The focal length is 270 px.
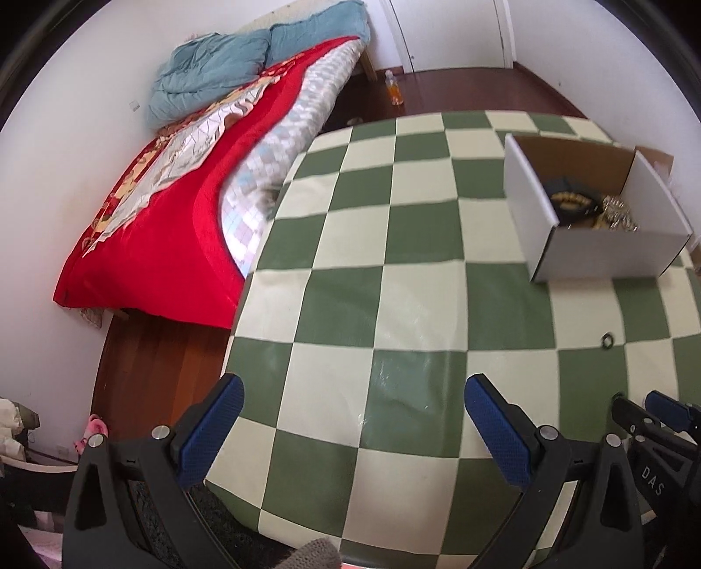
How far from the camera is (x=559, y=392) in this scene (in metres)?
0.148

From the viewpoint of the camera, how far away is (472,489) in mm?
139

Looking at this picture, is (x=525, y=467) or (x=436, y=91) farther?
(x=436, y=91)

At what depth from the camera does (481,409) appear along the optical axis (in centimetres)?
9.1

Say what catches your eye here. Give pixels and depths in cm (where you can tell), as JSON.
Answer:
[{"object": "blue quilt", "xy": [210, 65]}, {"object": "box", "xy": [614, 249]}, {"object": "dark ring", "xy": [607, 339]}, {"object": "red blanket", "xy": [175, 210], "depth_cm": 38.4}, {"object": "bottle", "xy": [395, 89], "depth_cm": 122.7}]

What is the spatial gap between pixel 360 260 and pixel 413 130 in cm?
25.2

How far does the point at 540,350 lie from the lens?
0.168 m

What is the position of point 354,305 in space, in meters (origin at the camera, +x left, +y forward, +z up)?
(-0.002, 0.241, -0.008)

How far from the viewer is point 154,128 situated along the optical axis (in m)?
1.281

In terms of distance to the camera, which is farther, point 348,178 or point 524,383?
point 348,178

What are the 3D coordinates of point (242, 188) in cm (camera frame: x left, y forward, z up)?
(17.8, 38.7, 17.6)

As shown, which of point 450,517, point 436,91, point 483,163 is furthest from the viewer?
point 436,91

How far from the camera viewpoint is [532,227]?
0.575 ft

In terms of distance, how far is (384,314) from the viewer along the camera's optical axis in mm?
228

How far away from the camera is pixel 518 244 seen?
8.40 inches

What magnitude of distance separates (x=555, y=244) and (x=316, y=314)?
211 millimetres

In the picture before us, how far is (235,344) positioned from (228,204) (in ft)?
0.764

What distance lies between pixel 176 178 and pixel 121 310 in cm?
133.2
